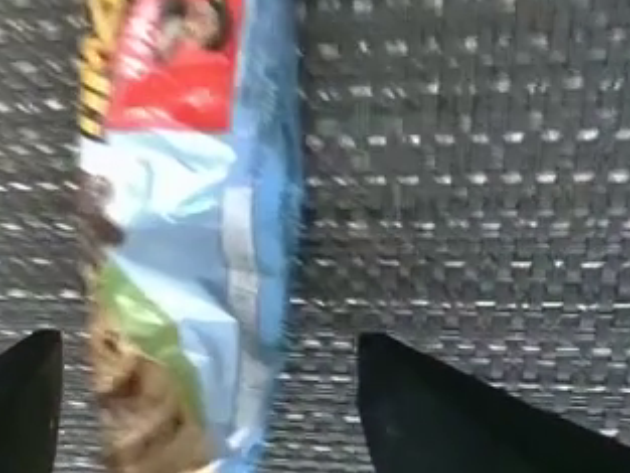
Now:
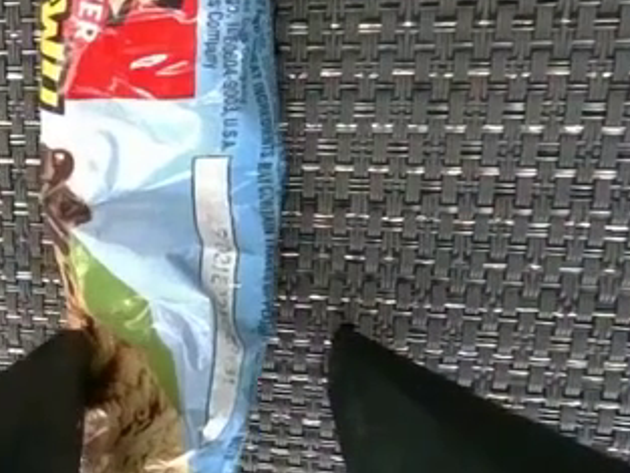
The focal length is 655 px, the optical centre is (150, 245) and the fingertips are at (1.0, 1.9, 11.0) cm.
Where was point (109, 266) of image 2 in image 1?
[142, 288]
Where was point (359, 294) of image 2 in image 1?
[394, 297]
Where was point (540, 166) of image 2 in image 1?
[559, 171]
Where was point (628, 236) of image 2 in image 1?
out of view
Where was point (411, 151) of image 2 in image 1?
[438, 161]
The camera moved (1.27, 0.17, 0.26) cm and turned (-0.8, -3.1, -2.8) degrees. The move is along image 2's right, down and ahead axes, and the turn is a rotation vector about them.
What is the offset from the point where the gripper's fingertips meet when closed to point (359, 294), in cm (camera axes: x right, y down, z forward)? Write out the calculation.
Match in image 1: (394, 297)
Lens distortion: small
With the camera's turn undone = (394, 297) rotated by (0.8, 3.1, 2.8) degrees = (432, 302)
Disparity in x = 432 - 359 = 73 px
Pixels from centre = 432 - 150 = 282 px
Depth = (focal length * move right - pixels from centre * move ahead) / disparity = (655 * 1.27 - 282 * 0.26) / 73 = (831.85 - 73.32) / 73 = 758.53 / 73 = 10.4 cm
Right of the camera = (x - centre x) * depth / focal length = (359 - 150) * 10.4 / 655 = 3.3 cm
Down from the camera = (y - centre y) * depth / focal length = (294 - 245) * 10.4 / 655 = 0.8 cm
From the fingertips = (right, down, depth) - fingertips = (3.3, 0.8, 10.4) - (1.0, 1.9, 11.0) = (2.3, -1.1, -0.6) cm
Would the fingertips close on that exact spot? maybe
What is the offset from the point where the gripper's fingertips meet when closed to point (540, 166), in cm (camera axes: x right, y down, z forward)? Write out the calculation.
Match in image 1: (559, 171)
Lens distortion: small
With the camera's turn undone = (559, 171) rotated by (0.8, 3.1, 2.8) degrees = (614, 181)
Disparity in x = 614 - 540 = 74 px
Pixels from centre = 614 - 150 = 464 px
Depth = (focal length * move right - pixels from centre * move ahead) / disparity = (655 * 1.27 - 464 * 0.26) / 74 = (831.85 - 120.64) / 74 = 711.21 / 74 = 9.6 cm
Right of the camera = (x - centre x) * depth / focal length = (540 - 150) * 9.6 / 655 = 5.7 cm
Down from the camera = (y - centre y) * depth / focal length = (166 - 245) * 9.6 / 655 = -1.2 cm
From the fingertips = (right, down, depth) - fingertips = (5.7, -1.2, 9.6) - (1.0, 1.9, 11.0) = (4.7, -3.1, -1.4) cm
Would the fingertips close on that exact spot? no
